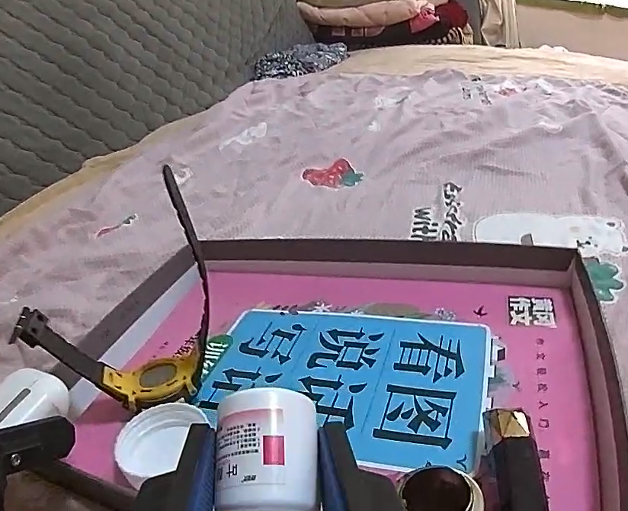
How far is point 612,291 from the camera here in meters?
0.293

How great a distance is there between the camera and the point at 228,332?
1.014ft

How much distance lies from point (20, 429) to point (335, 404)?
0.503ft

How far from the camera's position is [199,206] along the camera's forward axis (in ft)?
1.718

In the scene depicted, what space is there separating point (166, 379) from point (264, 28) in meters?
1.485

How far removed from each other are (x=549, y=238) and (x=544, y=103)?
0.430m

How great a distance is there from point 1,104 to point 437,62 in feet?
3.662

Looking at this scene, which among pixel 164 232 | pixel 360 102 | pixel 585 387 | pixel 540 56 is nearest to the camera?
pixel 585 387

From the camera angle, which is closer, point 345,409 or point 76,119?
point 345,409

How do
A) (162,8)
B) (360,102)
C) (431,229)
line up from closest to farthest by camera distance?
(431,229) → (360,102) → (162,8)

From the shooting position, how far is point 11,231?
1.813 feet

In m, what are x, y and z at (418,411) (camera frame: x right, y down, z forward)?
(0.053, 0.077, 0.222)

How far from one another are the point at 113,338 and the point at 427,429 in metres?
0.215

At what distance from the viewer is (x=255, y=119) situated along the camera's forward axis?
79.4 centimetres

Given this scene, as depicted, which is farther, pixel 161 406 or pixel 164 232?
pixel 164 232

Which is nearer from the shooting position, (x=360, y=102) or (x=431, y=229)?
(x=431, y=229)

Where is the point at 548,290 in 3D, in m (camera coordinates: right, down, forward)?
(0.161, 0.020, 0.293)

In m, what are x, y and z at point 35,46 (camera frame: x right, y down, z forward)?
(-0.513, -0.420, 0.717)

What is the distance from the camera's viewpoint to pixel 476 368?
0.795ft

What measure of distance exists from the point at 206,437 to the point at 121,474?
0.459 feet

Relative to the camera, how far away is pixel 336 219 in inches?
17.91

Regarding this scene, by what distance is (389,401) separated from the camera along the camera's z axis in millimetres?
230

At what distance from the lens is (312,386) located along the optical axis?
248 millimetres
